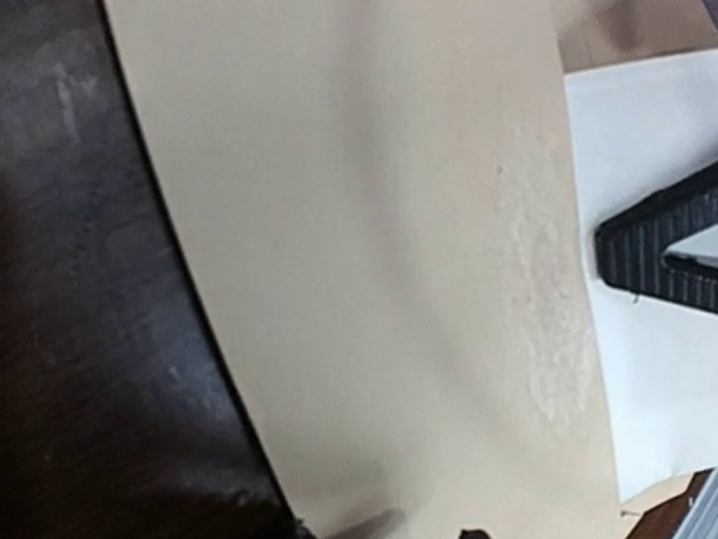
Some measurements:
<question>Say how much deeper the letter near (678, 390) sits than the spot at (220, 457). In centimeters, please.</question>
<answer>~5.9cm</answer>
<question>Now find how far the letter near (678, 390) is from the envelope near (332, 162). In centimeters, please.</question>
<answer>~11.8cm</answer>
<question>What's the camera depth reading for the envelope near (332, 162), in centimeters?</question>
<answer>~8.9cm</answer>
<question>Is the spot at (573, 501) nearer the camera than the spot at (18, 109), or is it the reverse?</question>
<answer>The spot at (18, 109)</answer>
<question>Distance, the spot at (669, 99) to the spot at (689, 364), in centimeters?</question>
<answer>~7.2cm</answer>
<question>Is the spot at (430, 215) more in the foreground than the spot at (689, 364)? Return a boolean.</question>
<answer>True</answer>
